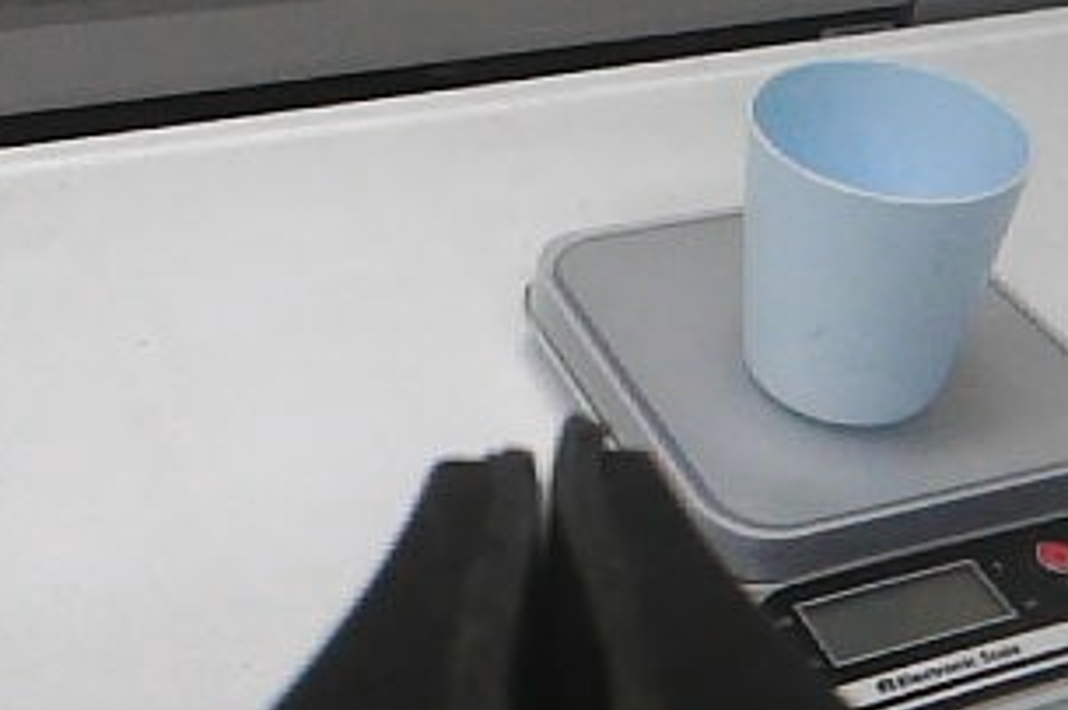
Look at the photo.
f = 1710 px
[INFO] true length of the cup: 10.2 cm
